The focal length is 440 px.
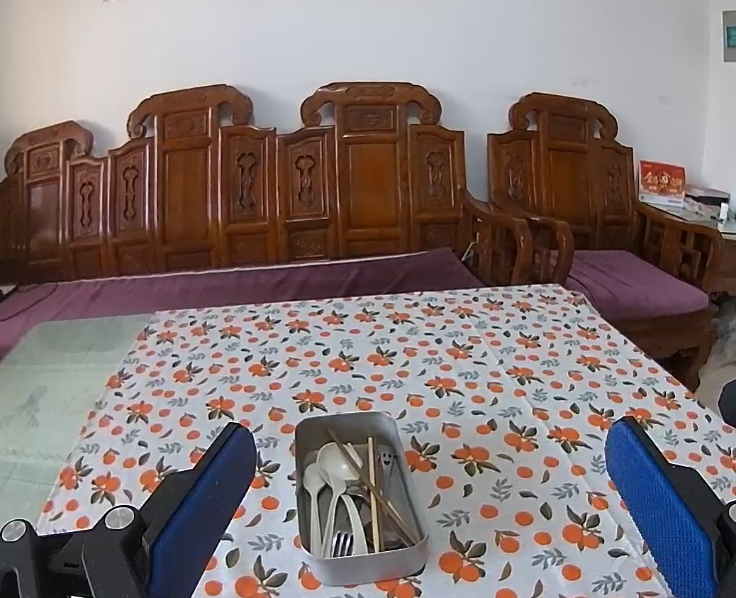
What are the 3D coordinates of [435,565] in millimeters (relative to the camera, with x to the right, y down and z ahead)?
(59, 266, 374)

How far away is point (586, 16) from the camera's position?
143.1 cm

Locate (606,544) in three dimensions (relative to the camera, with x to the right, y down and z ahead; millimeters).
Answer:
(246, 267, 361)

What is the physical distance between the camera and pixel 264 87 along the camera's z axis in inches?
58.63

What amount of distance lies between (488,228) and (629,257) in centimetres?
71.6

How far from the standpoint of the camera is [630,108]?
1.60 m

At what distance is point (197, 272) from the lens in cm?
150.4

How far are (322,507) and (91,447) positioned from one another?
37.1cm

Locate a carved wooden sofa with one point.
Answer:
(291, 216)

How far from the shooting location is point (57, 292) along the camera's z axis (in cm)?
137.8

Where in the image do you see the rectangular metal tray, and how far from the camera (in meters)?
(370, 562), 0.343 meters

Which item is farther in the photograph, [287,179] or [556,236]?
[287,179]

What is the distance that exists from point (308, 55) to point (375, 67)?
26.0 cm

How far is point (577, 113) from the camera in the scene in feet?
5.12

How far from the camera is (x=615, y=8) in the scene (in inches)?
55.55

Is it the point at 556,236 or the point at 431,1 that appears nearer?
the point at 556,236

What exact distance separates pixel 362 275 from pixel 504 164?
0.73 meters

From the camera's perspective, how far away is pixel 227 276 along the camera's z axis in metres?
1.46

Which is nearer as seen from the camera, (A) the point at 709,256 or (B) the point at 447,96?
(A) the point at 709,256
